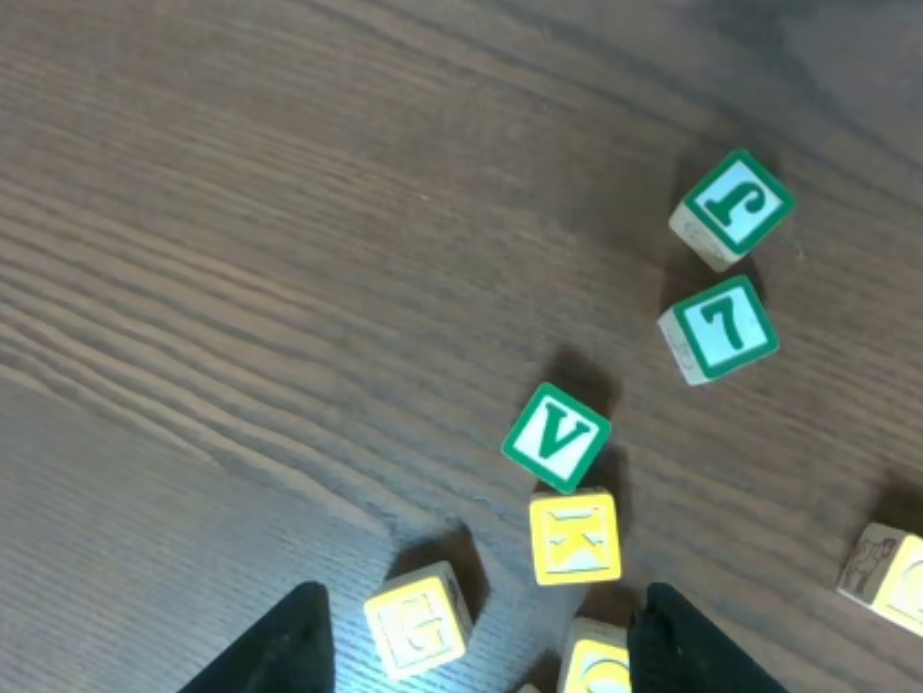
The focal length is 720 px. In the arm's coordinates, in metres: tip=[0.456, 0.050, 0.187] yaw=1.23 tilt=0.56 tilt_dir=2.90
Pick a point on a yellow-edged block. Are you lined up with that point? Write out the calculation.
Yellow-edged block: pixel (570, 517)
Spot straight below the gripper: (502, 506)
Gap right in the image ~ 0.025 m
Gap up in the image ~ -0.002 m
Image right, in the arm's axes = (cos(yaw), sin(yaw)) = (cos(1.23), sin(1.23)) = (0.334, 0.942)
Image up, in the arm's axes = (-sin(yaw), cos(yaw)) = (-0.942, 0.334)
Move = gap right * image right + gap up * image up = 0.025 * (0.334, 0.942) + (-0.002) * (-0.942, 0.334) = (0.010, 0.023) m
Target = tip + move = (0.456, 0.050) + (0.010, 0.023) = (0.466, 0.073) m
Length of the move = sqrt(0.010**2 + 0.023**2) = 0.025 m
Lined up (within 0.02 m)? 0.025 >= 0.02, so no
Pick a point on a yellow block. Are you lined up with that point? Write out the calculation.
Yellow block: pixel (908, 579)
Spot straight below the gripper: (502, 506)
Gap right in the image ~ 0.140 m
Gap up in the image ~ -0.021 m
Image right, in the arm's axes = (cos(yaw), sin(yaw)) = (cos(1.23), sin(1.23)) = (0.334, 0.942)
Image up, in the arm's axes = (-sin(yaw), cos(yaw)) = (-0.942, 0.334)
Move = gap right * image right + gap up * image up = 0.140 * (0.334, 0.942) + (-0.021) * (-0.942, 0.334) = (0.067, 0.125) m
Target = tip + move = (0.456, 0.050) + (0.067, 0.125) = (0.523, 0.175) m
Length of the move = sqrt(0.067**2 + 0.125**2) = 0.142 m
Lined up (within 0.02 m)? 0.142 >= 0.02, so no
